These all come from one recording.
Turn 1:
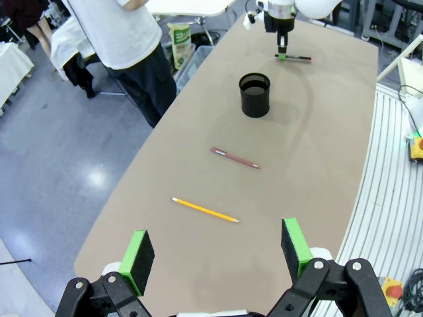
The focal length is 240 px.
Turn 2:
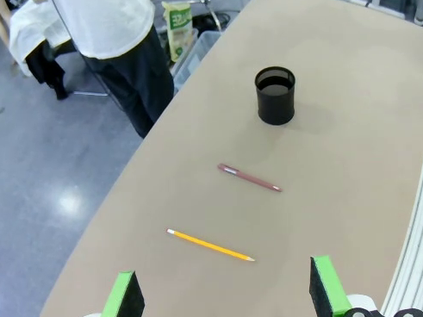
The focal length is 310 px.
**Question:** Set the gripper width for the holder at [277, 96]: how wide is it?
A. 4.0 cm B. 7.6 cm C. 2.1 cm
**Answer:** B. 7.6 cm

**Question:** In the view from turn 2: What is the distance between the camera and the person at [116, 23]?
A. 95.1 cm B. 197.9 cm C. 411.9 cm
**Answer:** A. 95.1 cm

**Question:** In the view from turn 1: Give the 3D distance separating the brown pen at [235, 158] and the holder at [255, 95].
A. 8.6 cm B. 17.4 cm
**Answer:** B. 17.4 cm

